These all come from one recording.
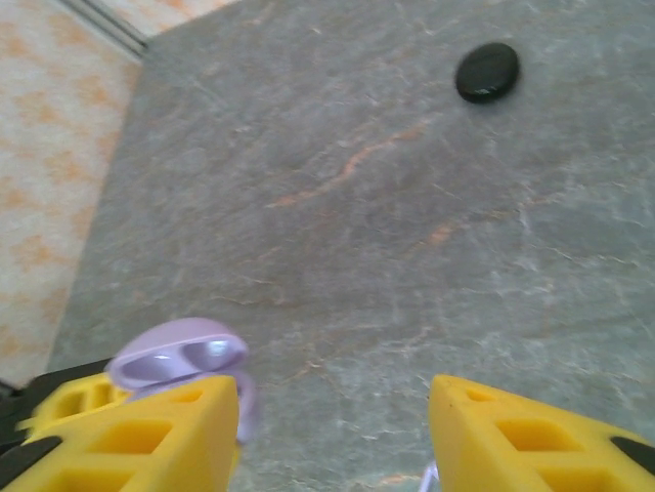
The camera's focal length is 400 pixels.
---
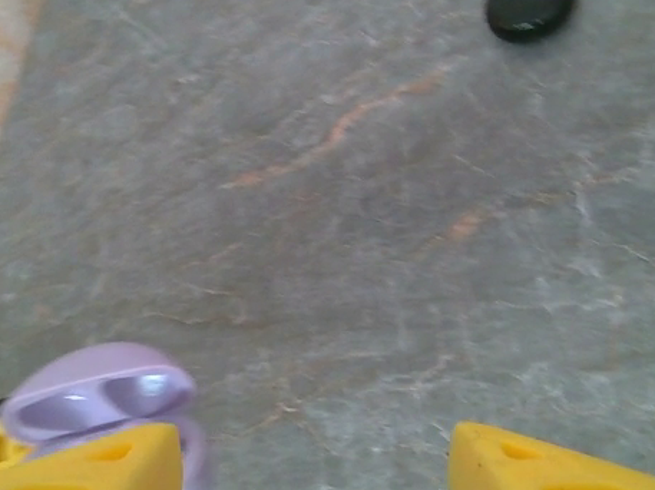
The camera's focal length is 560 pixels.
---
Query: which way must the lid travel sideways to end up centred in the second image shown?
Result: right
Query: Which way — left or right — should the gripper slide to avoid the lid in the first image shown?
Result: right
